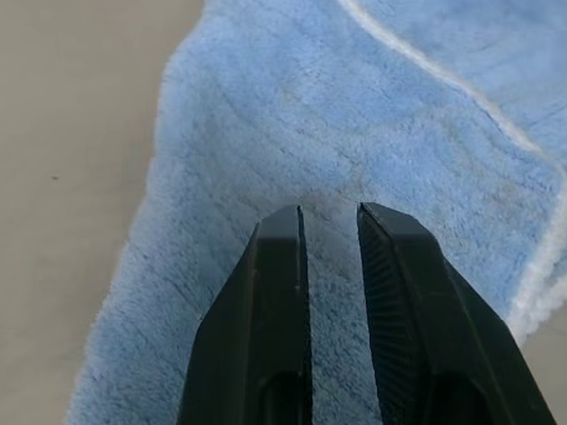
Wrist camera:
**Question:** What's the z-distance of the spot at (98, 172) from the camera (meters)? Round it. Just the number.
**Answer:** 0.12

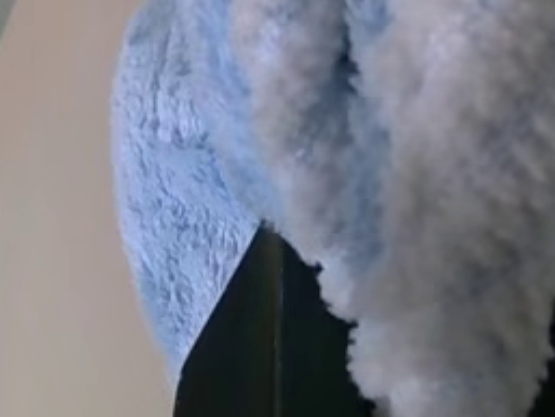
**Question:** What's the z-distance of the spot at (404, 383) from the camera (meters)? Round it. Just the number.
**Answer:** 0.06

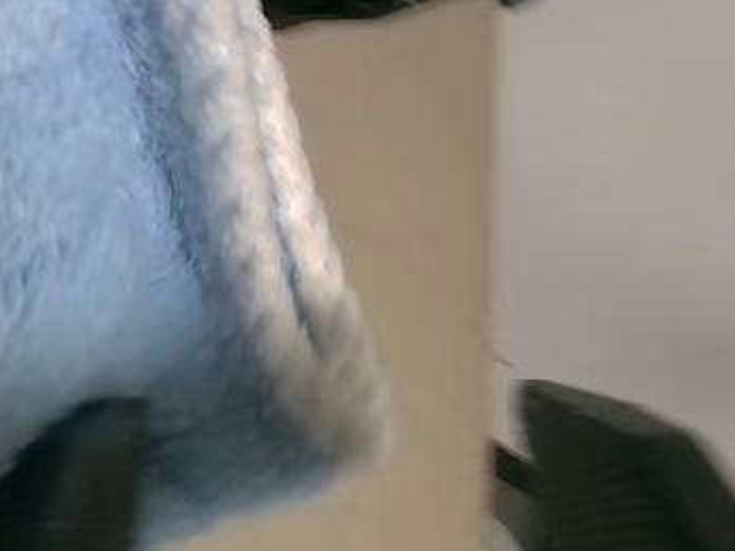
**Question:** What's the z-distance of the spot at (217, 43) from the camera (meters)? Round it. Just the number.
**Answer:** 0.09

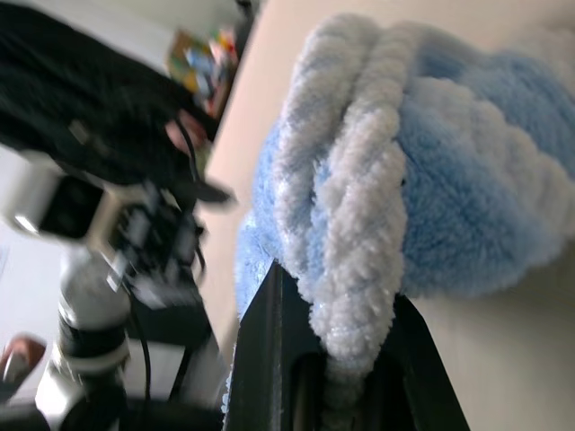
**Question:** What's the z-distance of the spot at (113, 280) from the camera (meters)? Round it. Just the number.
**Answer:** 0.22

